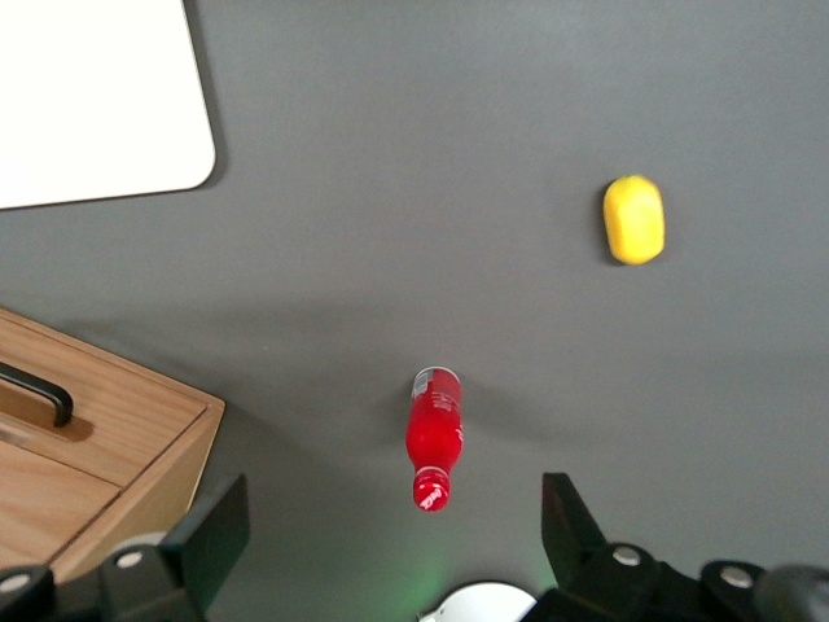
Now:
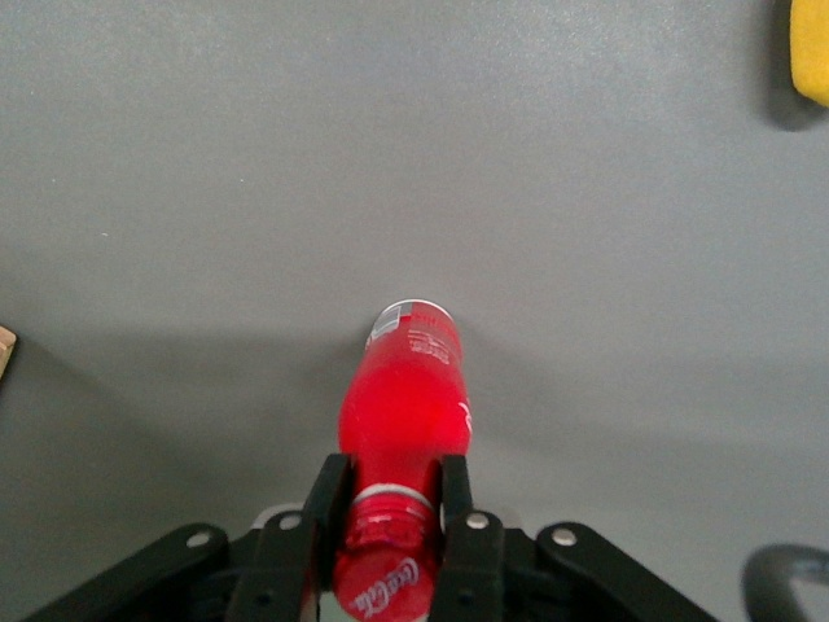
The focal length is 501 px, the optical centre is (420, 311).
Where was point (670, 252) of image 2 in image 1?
[563, 329]
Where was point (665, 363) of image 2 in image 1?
[570, 386]
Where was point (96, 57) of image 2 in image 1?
[258, 268]
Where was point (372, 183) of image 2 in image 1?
[401, 312]
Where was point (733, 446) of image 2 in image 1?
[616, 426]
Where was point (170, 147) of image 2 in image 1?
[297, 305]
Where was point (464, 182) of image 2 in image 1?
[448, 307]
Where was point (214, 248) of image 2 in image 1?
[323, 351]
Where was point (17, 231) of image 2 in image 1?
[224, 352]
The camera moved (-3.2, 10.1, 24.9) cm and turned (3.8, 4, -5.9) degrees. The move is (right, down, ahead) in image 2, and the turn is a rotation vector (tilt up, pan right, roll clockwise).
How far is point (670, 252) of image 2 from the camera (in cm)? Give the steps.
Match in image 1: (563, 329)
Lens distortion: small
Without the rotation = (563, 329) rotated by (-3.8, -4, 5.9) degrees = (522, 374)
Parallax in x = 522 - 670 = -148 px
Pixels from centre = 522 - 420 = 102 px
Depth = (focal length * move right - pixels from centre * move ahead) / parallax = (501 * (-3.2) - 102 * 24.9) / (-148) = (-1603.2 - 2539.8) / (-148) = -4143 / (-148) = 28.0 cm
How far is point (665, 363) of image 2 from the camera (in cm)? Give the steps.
Match in image 1: (570, 386)
Lens distortion: small
Without the rotation = (570, 386) rotated by (-3.8, -4, 5.9) degrees = (524, 432)
Parallax in x = 524 - 665 = -141 px
Pixels from centre = 524 - 420 = 104 px
Depth = (focal length * move right - pixels from centre * move ahead) / parallax = (501 * (-3.2) - 104 * 24.9) / (-141) = (-1603.2 - 2589.6) / (-141) = -4192.8 / (-141) = 29.7 cm
